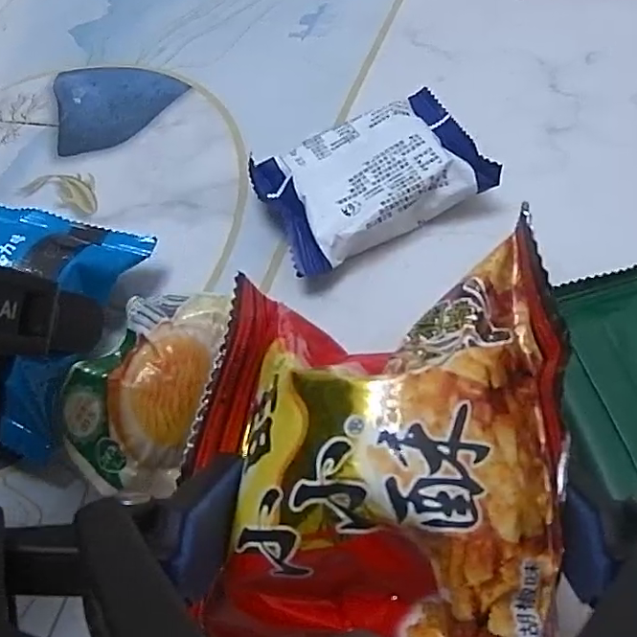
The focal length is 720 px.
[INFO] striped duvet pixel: Can't see any striped duvet
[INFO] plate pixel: Not visible
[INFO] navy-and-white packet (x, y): (376, 176)
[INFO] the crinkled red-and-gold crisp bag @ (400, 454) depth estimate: 4.6 inches
